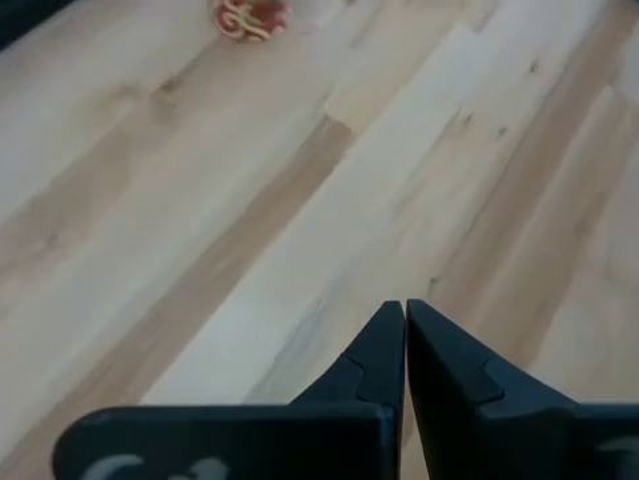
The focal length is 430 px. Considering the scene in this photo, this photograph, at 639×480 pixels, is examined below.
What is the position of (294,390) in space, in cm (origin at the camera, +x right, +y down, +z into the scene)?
(-1.3, 8.5, 24.7)

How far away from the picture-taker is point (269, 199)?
0.944 ft

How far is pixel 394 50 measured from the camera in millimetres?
339

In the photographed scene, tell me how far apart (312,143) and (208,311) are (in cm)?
13.2

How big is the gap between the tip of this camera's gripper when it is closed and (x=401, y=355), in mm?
34

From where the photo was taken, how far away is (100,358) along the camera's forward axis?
0.816ft

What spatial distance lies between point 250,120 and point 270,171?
4.2 centimetres

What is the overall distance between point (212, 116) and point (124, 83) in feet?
0.214

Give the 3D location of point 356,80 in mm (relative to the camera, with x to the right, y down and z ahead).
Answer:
(28, -120, 326)

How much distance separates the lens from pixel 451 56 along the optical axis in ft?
1.118

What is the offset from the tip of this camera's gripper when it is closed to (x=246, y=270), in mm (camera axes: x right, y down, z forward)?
(-65, -2, 162)

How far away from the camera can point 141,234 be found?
0.275 m

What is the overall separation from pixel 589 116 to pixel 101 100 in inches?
14.38

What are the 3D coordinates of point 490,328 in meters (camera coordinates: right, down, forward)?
(0.109, 0.056, 0.264)

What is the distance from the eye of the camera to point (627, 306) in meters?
0.273

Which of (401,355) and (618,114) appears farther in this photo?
(618,114)

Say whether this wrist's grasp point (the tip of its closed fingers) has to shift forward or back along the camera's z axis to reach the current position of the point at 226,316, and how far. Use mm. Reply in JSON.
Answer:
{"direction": "forward", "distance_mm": 152}

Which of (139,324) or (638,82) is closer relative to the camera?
(139,324)

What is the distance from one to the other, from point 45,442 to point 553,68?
0.432m

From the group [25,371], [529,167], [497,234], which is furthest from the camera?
[529,167]

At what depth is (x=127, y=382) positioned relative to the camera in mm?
245

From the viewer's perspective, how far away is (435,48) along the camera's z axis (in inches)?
13.48

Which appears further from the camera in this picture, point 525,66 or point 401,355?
point 525,66

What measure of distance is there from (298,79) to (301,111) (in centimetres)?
2.8

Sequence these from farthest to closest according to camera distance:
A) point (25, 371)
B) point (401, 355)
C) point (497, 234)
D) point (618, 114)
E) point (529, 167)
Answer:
point (618, 114), point (529, 167), point (497, 234), point (25, 371), point (401, 355)

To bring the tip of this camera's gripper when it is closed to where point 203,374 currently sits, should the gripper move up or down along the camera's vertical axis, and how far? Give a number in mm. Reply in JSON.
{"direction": "down", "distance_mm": 55}

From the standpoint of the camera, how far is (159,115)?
30.5 centimetres
